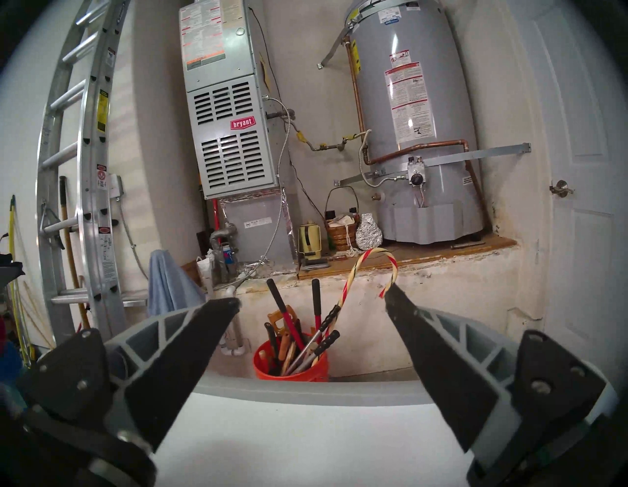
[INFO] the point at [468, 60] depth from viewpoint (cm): 111.9
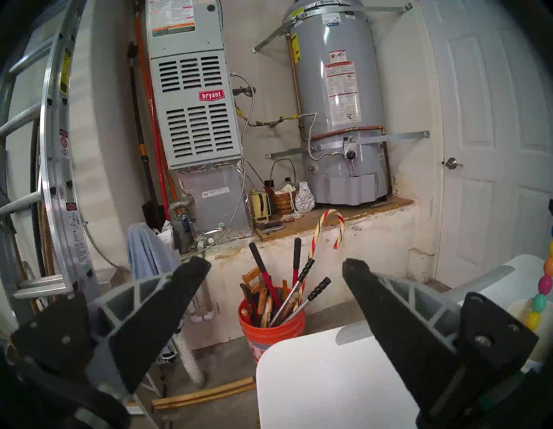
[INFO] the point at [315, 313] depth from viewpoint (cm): 133.9
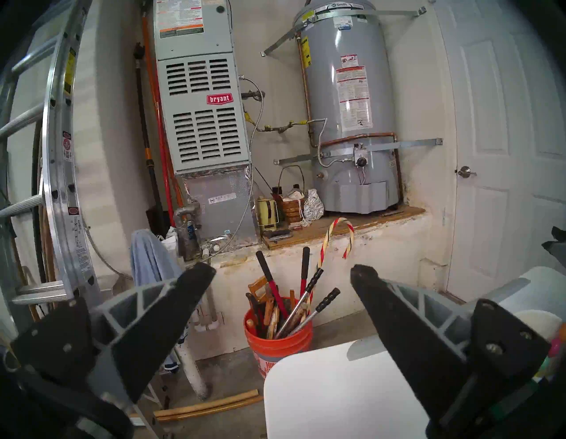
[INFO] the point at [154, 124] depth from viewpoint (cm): 137.3
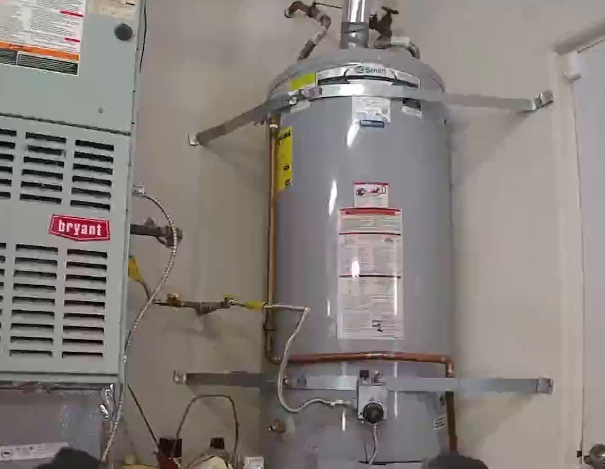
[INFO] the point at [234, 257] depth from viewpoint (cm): 195.8
